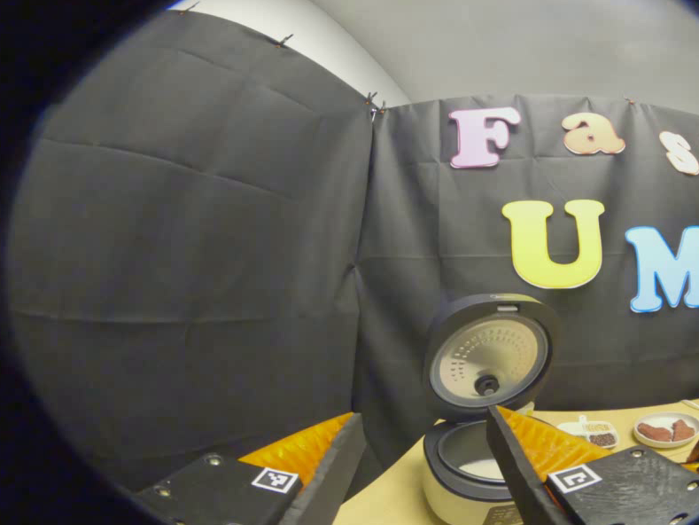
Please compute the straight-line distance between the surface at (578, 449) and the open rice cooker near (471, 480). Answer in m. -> around 0.333 m
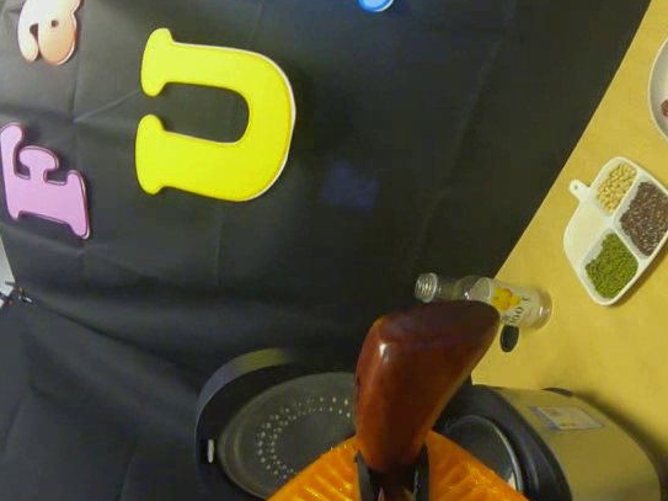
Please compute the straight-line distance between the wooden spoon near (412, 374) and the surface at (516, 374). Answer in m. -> around 0.579 m
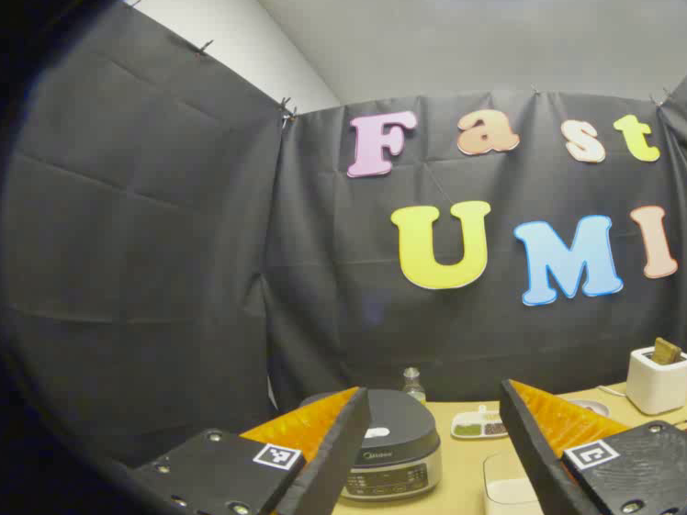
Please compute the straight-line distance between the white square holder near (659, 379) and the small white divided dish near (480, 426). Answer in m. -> around 0.497 m
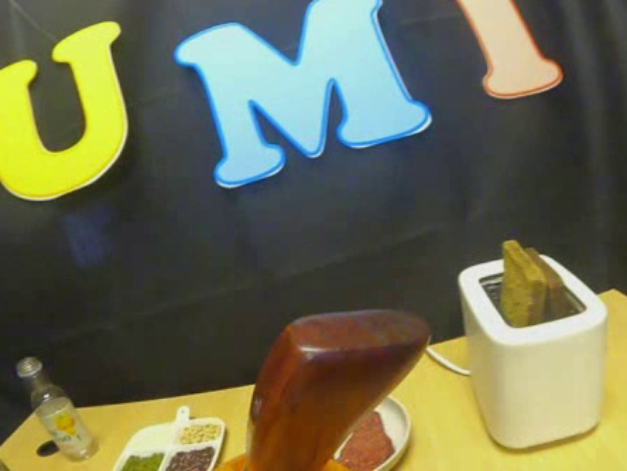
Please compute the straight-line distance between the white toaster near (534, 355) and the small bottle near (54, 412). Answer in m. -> around 0.626 m
